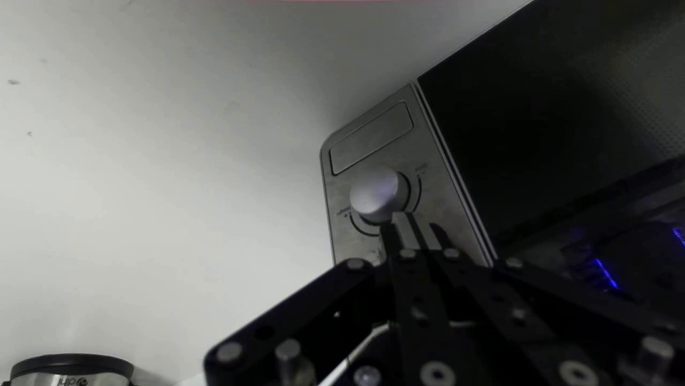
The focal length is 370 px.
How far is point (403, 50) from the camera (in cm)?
22.5
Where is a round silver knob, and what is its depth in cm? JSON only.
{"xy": [377, 193], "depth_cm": 19.3}
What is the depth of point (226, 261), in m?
0.389
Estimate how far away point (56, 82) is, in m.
0.216
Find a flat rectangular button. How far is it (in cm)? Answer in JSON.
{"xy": [371, 139], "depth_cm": 23.0}
